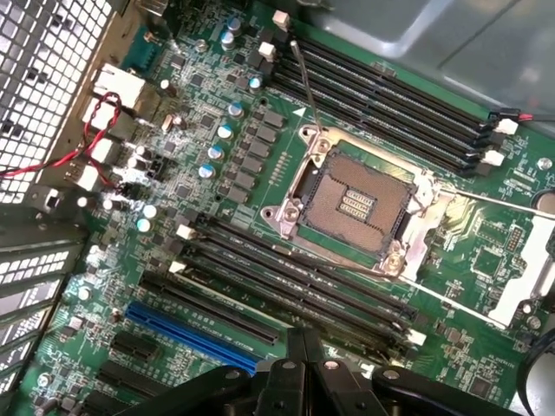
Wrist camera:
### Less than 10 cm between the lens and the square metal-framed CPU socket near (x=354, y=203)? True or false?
False.

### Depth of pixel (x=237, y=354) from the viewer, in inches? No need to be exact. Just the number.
8

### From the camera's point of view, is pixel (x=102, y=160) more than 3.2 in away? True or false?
True.

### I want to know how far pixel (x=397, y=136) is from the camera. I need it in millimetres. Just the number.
211

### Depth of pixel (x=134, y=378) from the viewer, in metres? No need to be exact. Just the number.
0.21

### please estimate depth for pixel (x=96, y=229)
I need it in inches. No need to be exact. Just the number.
8

